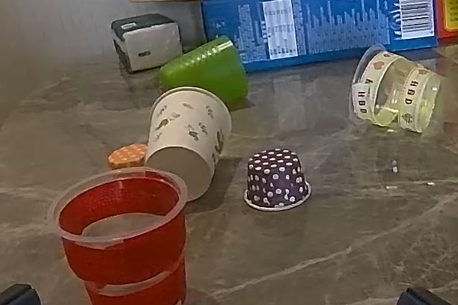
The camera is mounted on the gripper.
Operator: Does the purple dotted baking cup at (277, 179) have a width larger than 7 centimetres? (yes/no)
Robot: no
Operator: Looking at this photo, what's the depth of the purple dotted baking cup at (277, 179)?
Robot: 38.8 centimetres
